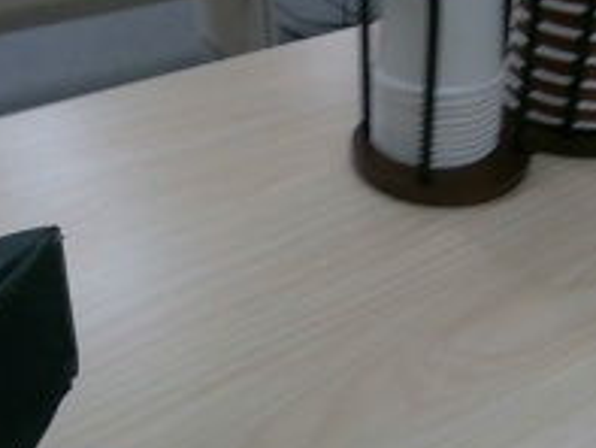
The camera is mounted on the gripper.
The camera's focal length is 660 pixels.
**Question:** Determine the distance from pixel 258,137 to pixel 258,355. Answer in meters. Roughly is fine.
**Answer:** 0.19 meters

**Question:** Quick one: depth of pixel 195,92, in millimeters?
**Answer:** 487 millimeters

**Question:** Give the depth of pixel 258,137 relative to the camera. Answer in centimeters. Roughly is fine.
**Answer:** 43 centimeters

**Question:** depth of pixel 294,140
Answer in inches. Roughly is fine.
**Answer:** 17 inches

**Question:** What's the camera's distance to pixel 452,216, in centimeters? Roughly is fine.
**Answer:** 35 centimeters

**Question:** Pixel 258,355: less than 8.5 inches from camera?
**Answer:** Nope

